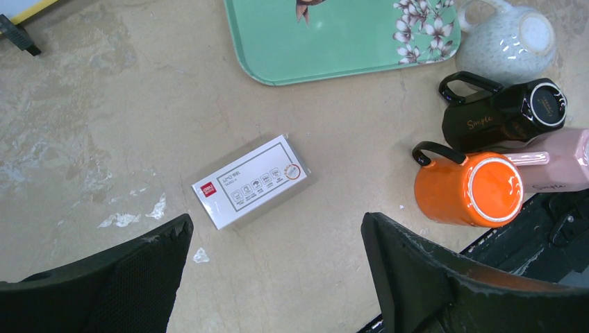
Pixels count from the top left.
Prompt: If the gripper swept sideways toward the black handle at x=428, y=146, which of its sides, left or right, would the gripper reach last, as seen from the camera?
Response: right

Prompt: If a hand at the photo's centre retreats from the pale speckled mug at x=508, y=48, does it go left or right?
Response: left

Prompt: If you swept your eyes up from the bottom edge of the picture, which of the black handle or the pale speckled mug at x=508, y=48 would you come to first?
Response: the black handle

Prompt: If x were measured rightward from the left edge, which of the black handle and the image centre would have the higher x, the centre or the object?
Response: the object

